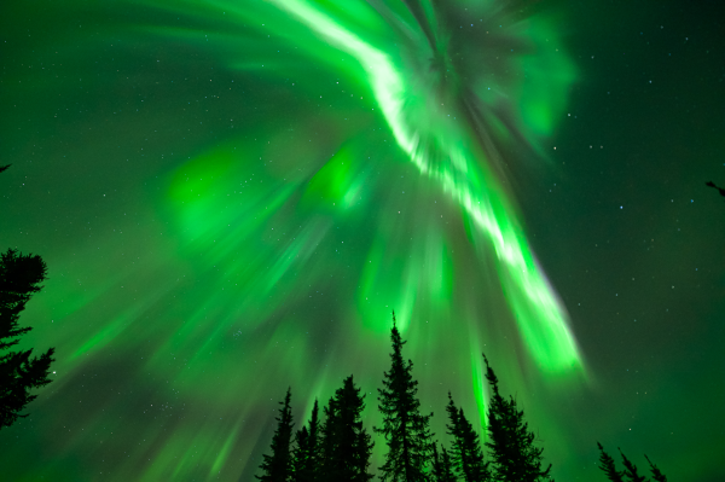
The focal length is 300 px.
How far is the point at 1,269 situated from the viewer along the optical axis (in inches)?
599

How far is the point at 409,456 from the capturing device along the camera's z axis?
15898 millimetres

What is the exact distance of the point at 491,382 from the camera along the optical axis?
24.7m

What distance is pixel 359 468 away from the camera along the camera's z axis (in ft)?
56.3

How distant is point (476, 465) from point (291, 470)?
14.5 meters

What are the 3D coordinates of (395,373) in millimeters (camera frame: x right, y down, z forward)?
(1991, 7962, 18031)

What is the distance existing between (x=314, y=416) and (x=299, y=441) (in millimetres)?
2131

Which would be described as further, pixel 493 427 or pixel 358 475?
pixel 493 427

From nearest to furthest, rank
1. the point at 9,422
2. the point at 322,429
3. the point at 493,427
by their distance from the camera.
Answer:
the point at 9,422
the point at 493,427
the point at 322,429

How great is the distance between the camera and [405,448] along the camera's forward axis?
52.6 ft

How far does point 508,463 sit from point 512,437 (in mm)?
2025

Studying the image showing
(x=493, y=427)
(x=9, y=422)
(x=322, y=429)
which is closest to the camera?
(x=9, y=422)

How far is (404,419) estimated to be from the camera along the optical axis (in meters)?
16.7

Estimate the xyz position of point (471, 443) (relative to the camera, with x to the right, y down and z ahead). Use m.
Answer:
(9.20, 17.07, 25.31)

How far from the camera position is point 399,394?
17.3m

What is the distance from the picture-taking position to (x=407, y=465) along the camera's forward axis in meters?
15.7

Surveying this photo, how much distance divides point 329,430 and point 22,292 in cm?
2052

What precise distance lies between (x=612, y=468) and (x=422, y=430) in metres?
30.1

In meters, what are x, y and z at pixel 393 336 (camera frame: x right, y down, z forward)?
(2.02, 6.27, 19.78)

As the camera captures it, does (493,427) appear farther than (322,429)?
No

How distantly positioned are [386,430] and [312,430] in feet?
34.4

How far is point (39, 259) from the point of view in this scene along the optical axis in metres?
16.2
